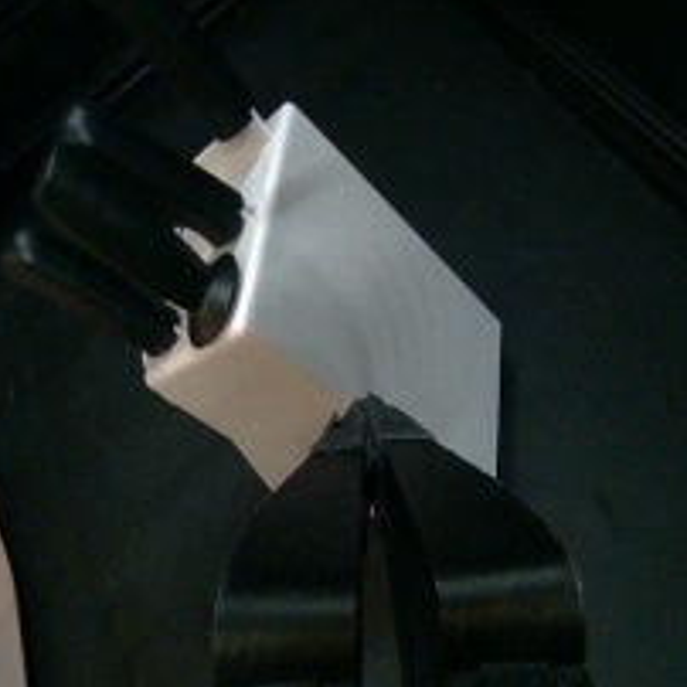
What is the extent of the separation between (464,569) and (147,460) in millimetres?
242

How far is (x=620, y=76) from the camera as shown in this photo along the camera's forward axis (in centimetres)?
28.9

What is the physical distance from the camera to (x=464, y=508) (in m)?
0.088

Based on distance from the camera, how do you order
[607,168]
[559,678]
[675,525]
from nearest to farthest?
1. [559,678]
2. [675,525]
3. [607,168]

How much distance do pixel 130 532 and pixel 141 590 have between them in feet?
0.082

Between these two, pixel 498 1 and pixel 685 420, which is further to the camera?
pixel 498 1

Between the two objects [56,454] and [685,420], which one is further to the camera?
[56,454]

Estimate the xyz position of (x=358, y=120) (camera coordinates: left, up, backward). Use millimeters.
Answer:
(-10, 104, -337)

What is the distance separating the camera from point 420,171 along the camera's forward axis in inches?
12.03

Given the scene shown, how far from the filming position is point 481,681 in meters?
0.071

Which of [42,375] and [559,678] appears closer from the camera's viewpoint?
[559,678]

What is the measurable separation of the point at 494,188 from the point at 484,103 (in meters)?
0.051

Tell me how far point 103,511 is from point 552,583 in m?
0.260

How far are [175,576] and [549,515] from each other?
170mm

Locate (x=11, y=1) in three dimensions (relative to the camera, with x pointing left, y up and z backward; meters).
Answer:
(0.264, 0.204, -0.424)

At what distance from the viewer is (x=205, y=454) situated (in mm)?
275

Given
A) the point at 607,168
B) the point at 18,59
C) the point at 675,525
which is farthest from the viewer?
the point at 18,59

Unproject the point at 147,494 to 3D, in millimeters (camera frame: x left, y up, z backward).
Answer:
(102, -59, -274)

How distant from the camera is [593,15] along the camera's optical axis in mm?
297

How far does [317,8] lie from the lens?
39.8 cm

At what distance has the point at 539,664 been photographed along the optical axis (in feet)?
0.232

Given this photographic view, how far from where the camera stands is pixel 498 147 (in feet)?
0.979
